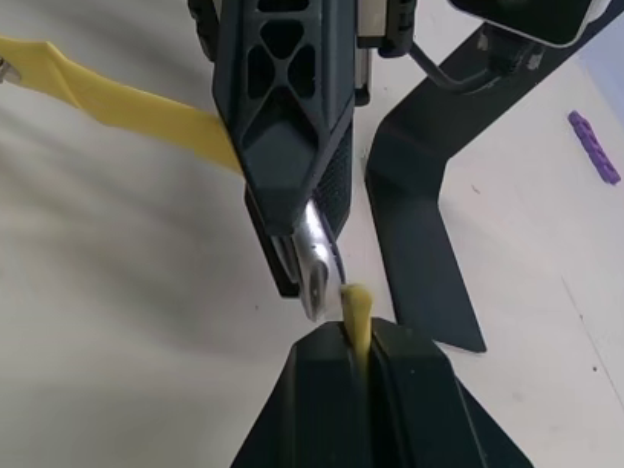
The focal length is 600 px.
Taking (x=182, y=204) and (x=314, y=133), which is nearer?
(x=314, y=133)

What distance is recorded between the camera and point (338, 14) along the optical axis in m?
0.129

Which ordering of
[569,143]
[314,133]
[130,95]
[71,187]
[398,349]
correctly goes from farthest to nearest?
1. [569,143]
2. [71,187]
3. [130,95]
4. [314,133]
5. [398,349]

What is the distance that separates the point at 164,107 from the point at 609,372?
1.075ft

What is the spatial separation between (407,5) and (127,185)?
0.110m

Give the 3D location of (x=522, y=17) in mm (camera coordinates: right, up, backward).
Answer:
(58, 59, -173)

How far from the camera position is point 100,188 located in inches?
7.95

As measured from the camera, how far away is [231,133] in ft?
0.392

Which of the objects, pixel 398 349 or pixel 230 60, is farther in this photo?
pixel 230 60

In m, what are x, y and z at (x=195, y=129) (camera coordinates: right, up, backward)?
(-0.027, 0.024, -0.139)

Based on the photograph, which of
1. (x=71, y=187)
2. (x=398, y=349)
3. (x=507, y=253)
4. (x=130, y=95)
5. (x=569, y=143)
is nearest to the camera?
(x=398, y=349)

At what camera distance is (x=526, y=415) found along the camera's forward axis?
0.281m

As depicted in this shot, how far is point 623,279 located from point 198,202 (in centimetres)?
38.1

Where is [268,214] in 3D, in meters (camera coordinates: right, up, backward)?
(-0.008, 0.003, -0.113)

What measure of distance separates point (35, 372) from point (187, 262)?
6.6 cm

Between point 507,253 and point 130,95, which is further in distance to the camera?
point 507,253

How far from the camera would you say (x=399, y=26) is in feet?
0.547

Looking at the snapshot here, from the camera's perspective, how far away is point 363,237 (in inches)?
11.18

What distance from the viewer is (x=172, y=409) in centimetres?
17.0

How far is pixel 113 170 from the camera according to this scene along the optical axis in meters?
0.211

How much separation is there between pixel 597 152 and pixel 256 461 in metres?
0.629

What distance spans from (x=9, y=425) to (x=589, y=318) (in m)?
0.353

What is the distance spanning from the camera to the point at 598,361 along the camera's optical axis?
362 mm
